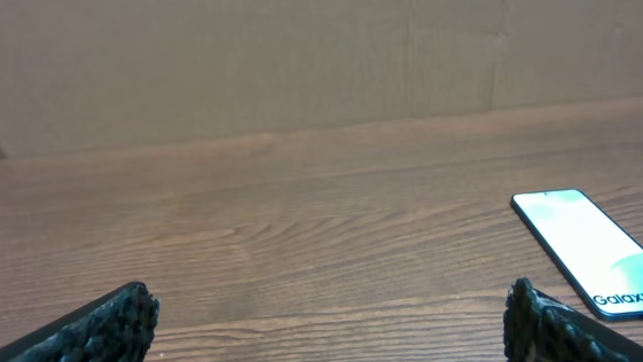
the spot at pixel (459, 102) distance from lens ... 61.8 cm.
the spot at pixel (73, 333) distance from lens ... 7.1 cm.
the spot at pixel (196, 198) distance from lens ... 46.8 cm.
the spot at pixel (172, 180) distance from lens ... 51.5 cm.
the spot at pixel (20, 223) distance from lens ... 45.9 cm.
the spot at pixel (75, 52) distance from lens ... 55.7 cm.
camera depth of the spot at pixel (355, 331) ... 28.3 cm.
